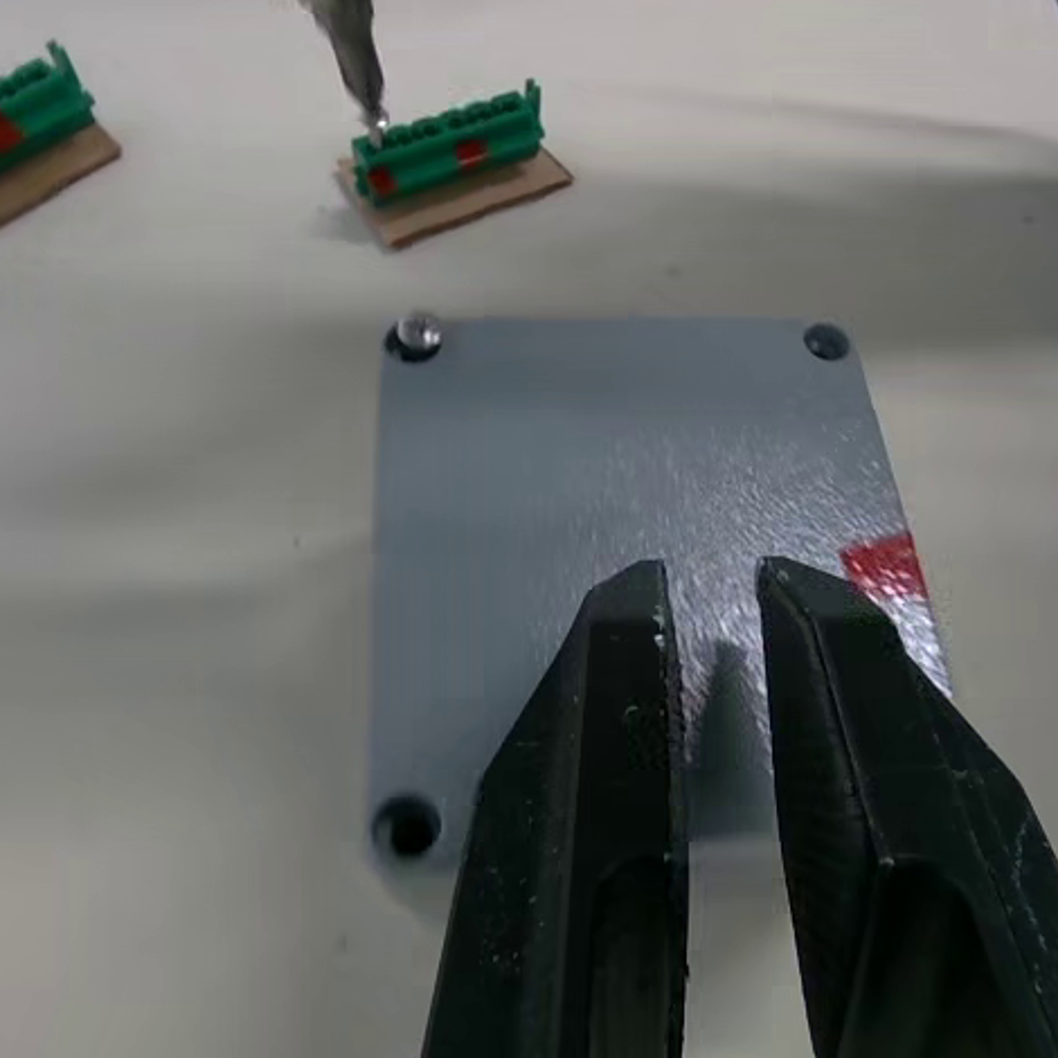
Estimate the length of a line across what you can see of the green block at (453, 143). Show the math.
True size ~ 4.6 cm
Opposite edges: (355, 177), (539, 115)
Apparent size = sqrt((539 - 355)**2 + (177 - 115)**2) = 194 px
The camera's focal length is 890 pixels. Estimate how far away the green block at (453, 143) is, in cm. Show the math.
Depth = focal length * true size / apparent size = 890 * 4.6 / 194 = 21.1 cm
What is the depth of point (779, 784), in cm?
8.5
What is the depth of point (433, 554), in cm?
11.2
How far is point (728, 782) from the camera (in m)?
0.095
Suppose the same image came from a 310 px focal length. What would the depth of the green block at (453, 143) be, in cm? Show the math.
Depth = focal length * true size / apparent size = 310 * 4.6 / 194 = 7.4 cm
